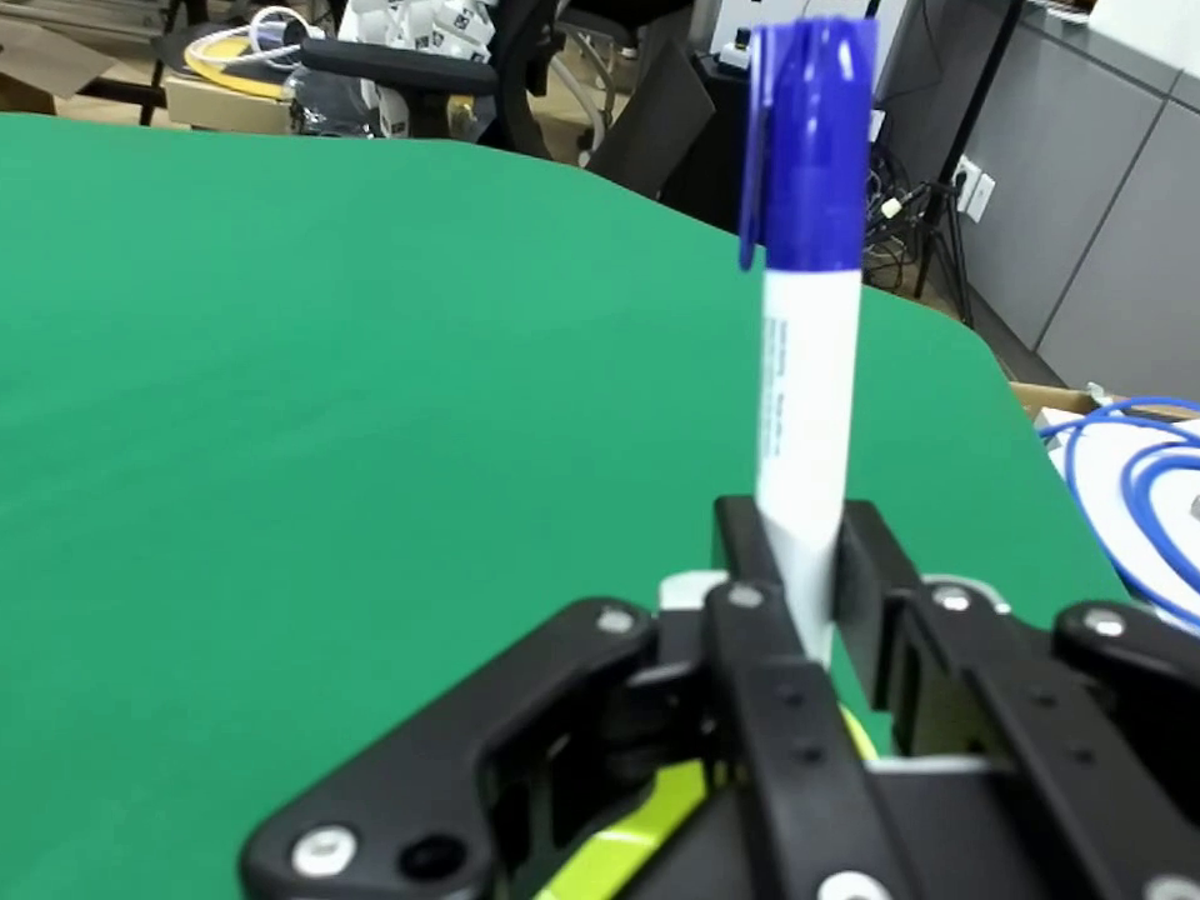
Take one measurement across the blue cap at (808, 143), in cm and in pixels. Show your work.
Actual span: about 1.9 cm
Edge pixels: (747, 140), (868, 147)
Span in pixels = sqrt((868 - 747)^2 + (147 - 140)^2) = 121 px
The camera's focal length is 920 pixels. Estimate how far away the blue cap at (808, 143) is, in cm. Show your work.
Depth = focal length * actual span / span in pixels = 920 * 1.9 / 121 = 14.4 cm
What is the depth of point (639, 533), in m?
0.391
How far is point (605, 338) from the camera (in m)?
0.522
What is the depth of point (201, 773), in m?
0.265
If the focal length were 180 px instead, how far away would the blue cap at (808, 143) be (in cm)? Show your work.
Depth = focal length * actual span / span in pixels = 180 * 1.9 / 121 = 2.8 cm
